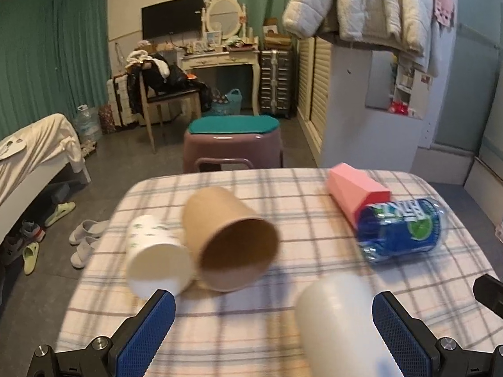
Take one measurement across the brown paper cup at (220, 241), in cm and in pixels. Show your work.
Real span: about 11.0 cm
Endpoints: (182, 212), (263, 273)
Span in pixels = sqrt((263 - 182)^2 + (273 - 212)^2) = 101 px
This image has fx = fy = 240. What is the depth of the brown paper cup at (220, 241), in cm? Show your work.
Distance from the camera = focal length * real span / span in pixels = 240 * 11.0 / 101 = 26.1 cm
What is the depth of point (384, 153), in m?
1.27
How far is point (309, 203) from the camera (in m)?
0.36
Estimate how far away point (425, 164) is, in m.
1.33
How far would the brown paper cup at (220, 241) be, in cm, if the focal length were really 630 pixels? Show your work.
Distance from the camera = focal length * real span / span in pixels = 630 * 11.0 / 101 = 68.6 cm
